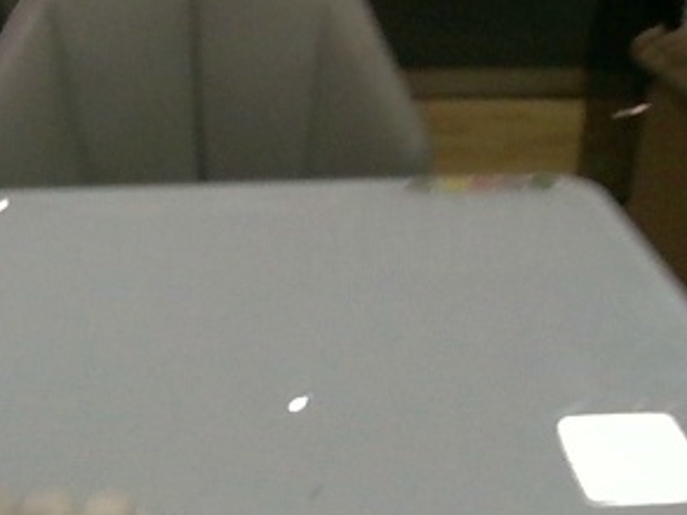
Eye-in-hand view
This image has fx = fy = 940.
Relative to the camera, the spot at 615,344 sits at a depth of 0.656 metres.
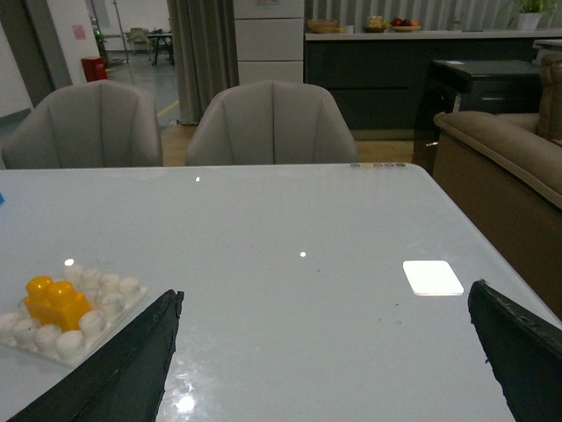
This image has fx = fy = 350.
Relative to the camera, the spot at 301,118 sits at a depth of 0.990 metres.
